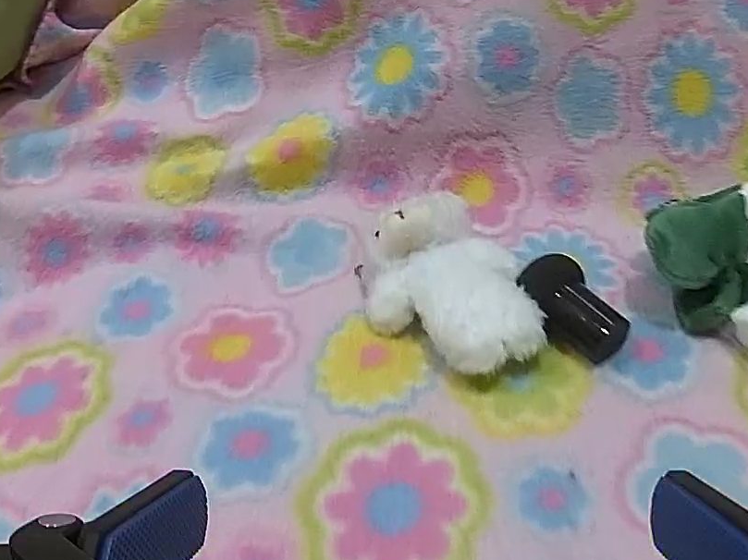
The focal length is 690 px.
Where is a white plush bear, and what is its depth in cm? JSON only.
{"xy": [438, 275], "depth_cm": 30.7}
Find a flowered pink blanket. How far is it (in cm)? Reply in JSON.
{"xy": [572, 12], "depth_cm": 38.8}
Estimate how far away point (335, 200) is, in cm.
40.4
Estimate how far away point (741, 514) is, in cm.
10.6
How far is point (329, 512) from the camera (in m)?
0.237
